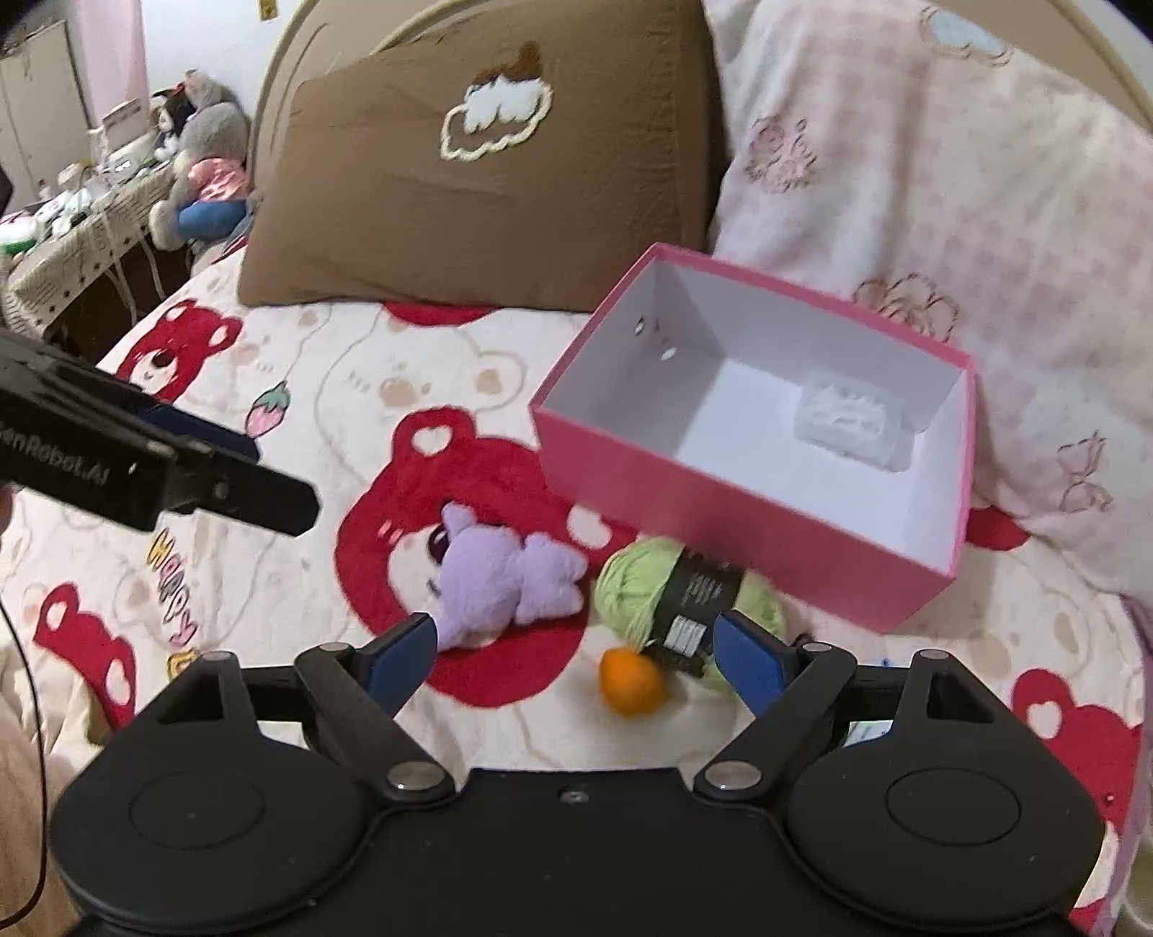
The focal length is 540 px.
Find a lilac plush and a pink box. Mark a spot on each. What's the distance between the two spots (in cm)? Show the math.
Lilac plush: at (498, 580), depth ≈ 36.1 cm
Pink box: at (666, 411), depth ≈ 46.1 cm
Difference across the image ≈ 18.7 cm
Depth difference = 46.1 - 36.1 = 10.0 cm
Distance = √(difference across the image² + depth difference²) = √(18.7² + 10.0²) = 21.2 cm
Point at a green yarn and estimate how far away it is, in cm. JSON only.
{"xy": [626, 590], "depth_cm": 32.2}
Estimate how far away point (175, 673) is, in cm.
34.2
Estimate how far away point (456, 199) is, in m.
0.483
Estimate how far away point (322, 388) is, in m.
0.528
